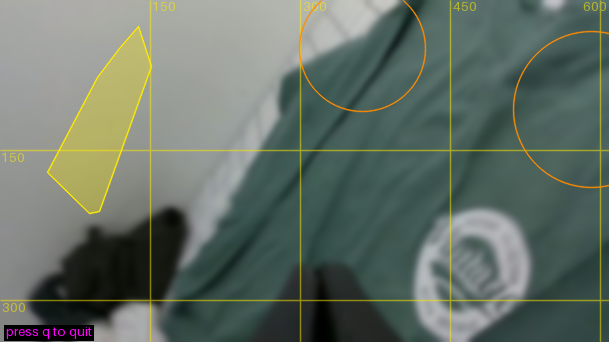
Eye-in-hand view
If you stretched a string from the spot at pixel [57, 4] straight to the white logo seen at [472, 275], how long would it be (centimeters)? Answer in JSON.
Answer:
{"estimate_cm": 64.9}
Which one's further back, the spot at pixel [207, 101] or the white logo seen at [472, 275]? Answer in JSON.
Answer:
{"estimate": "spot at pixel [207, 101]"}
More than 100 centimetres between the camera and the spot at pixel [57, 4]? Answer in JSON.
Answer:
{"estimate": false}
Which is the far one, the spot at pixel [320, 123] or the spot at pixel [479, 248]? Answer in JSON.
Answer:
{"estimate": "spot at pixel [320, 123]"}
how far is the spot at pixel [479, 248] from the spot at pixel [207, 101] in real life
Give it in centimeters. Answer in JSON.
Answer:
{"estimate_cm": 58.1}
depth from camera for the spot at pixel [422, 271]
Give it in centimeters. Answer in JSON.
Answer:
{"estimate_cm": 31.8}
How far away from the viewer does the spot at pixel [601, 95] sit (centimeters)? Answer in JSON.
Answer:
{"estimate_cm": 26.6}
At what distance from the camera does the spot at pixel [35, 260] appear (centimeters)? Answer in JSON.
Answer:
{"estimate_cm": 91.4}
